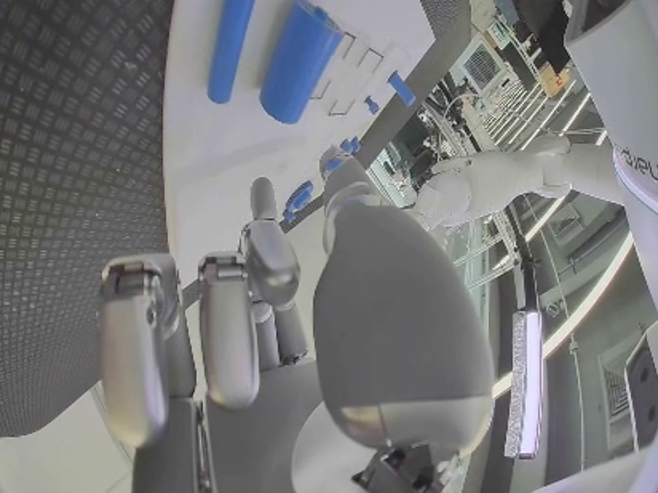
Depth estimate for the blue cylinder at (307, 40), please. 0.100 metres
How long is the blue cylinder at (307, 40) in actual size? 0.063 metres
